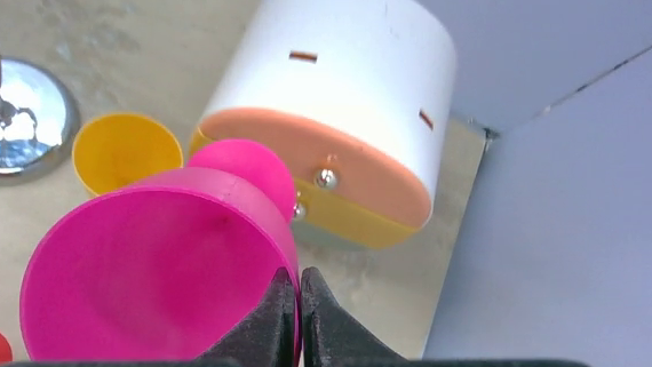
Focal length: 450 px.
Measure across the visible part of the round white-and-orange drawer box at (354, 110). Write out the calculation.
Actual size ≈ 19.9 cm
Endpoints: (238, 50), (440, 155)
Size in pixels = √((440 - 238)² + (155 - 50)²) = 228 px
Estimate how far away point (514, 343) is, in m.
0.498
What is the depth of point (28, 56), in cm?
52.1
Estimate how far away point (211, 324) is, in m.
0.176
